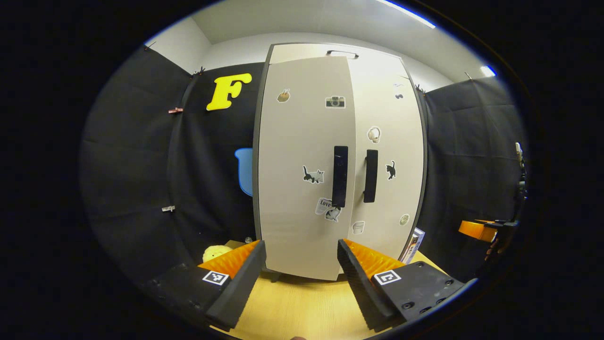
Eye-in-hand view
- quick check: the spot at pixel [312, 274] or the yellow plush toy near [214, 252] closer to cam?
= spot at pixel [312, 274]
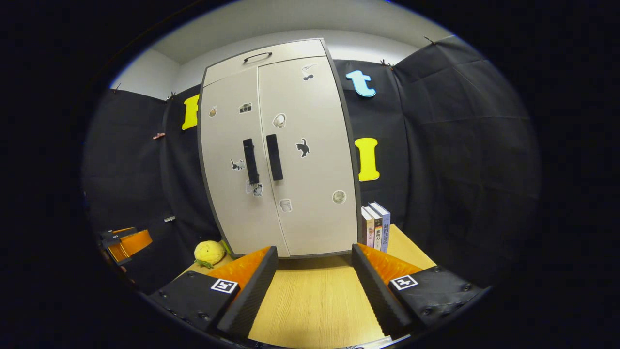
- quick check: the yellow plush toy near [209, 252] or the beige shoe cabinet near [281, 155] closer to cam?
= beige shoe cabinet
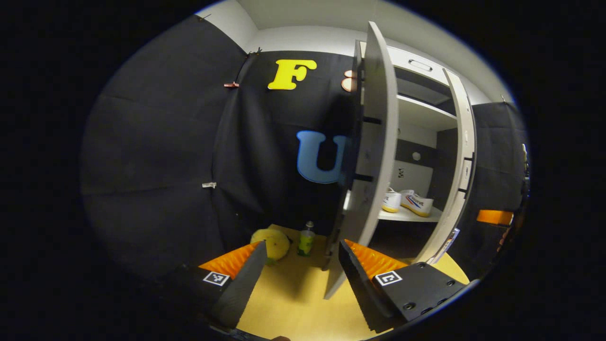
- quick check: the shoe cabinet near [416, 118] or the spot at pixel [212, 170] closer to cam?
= shoe cabinet near [416, 118]
